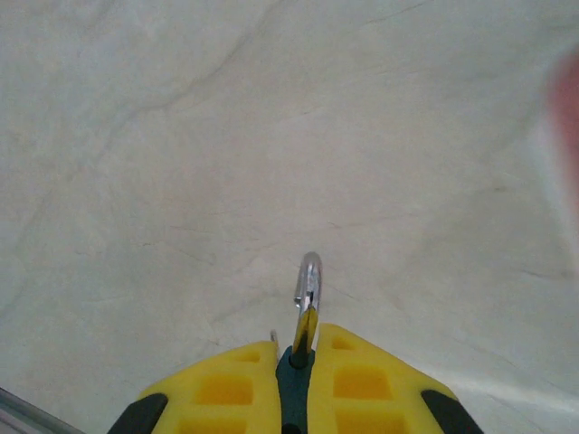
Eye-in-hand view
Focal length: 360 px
### Tell me if pixel 330,101 is beyond 0.5 metres from the camera. Return a boolean.
False

### Estimate, in the real 3D scene, the distance from pixel 272,213 to pixel 330,101. No need to be exact. Use a full sentence.
Pixel 330,101 lies at a distance from pixel 272,213 of about 0.09 metres.

### Could you estimate how far pixel 468,279 is from the camera? No need to be exact. Use a full sentence.
The estimated depth of pixel 468,279 from the camera is 0.20 metres.

### Is pixel 272,213 located more distant from the camera compared to pixel 544,386? Return a boolean.
True

### does pixel 52,37 sit closer to the lens than pixel 550,99 does
Return a boolean.
False

### Is the separation between pixel 43,180 and the camera under 0.8 metres? Return a boolean.
True

